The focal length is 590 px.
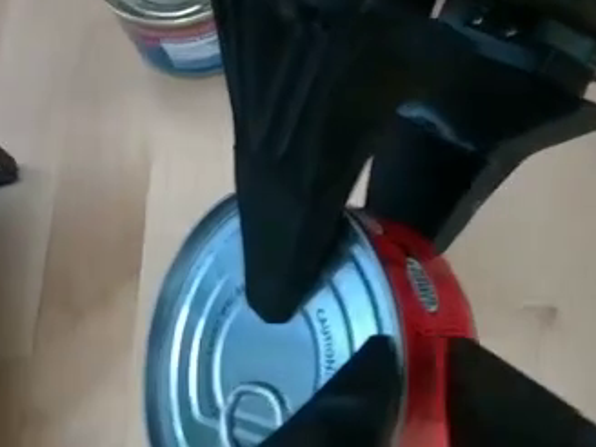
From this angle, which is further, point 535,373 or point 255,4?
point 535,373

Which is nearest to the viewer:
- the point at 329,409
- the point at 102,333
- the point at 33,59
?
the point at 329,409

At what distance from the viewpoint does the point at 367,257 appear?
11.3cm

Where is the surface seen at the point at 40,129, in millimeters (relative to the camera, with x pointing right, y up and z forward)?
(-133, 48, 324)

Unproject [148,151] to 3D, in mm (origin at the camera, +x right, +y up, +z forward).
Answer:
(-75, 36, 309)

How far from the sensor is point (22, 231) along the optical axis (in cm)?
29.8

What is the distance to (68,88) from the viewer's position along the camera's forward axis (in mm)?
334

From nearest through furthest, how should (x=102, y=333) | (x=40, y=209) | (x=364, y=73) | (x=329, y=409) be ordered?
(x=329, y=409) < (x=364, y=73) < (x=102, y=333) < (x=40, y=209)

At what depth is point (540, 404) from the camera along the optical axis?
7.3 cm

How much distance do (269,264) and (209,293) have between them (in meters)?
0.02

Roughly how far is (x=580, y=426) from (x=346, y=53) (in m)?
0.06

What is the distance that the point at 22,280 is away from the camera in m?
0.29

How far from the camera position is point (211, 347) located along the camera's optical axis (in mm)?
130

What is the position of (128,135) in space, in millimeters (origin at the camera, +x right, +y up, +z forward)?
(-86, 45, 315)

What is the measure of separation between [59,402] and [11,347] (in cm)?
3.6

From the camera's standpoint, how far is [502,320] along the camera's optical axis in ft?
0.81

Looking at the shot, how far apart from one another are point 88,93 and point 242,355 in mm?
247

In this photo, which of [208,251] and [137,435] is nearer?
[208,251]

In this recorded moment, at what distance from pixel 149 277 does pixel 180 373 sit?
0.15m

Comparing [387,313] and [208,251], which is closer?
[387,313]

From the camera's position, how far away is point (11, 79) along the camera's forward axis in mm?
341

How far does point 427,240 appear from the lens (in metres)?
0.13
